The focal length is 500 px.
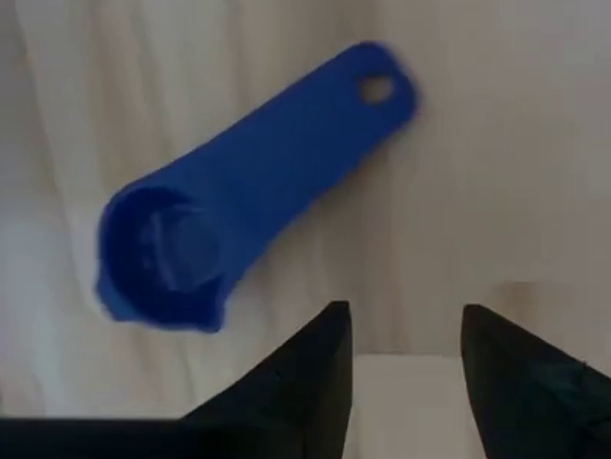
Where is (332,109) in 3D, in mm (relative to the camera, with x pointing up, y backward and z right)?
(36, -149, 9)

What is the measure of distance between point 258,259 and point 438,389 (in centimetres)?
7.6

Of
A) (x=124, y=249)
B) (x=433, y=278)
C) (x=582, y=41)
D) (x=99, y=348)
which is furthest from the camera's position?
(x=99, y=348)

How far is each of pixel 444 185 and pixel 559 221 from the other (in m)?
0.036

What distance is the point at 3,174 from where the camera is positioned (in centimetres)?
21.2

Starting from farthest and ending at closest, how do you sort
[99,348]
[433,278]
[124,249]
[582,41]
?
[99,348], [124,249], [433,278], [582,41]

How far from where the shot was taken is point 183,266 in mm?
182

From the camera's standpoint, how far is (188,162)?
161 mm

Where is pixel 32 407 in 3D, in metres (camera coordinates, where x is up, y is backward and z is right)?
(-0.078, -0.230, -0.118)

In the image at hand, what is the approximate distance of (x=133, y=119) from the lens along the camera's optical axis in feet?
0.609

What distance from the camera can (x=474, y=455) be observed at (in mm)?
158

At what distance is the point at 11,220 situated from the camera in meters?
0.215

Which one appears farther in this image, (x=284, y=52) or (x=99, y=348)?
(x=99, y=348)

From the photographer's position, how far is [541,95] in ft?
0.438

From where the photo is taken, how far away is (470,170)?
5.68 inches

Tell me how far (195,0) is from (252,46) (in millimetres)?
25

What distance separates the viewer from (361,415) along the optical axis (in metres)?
0.171

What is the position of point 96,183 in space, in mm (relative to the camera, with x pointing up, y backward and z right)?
(17, -196, -77)

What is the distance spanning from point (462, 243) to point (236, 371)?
3.80 inches

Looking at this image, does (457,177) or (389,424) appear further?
(389,424)

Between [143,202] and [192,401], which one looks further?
[192,401]

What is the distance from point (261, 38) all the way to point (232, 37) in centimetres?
1.0

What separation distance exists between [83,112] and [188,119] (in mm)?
44
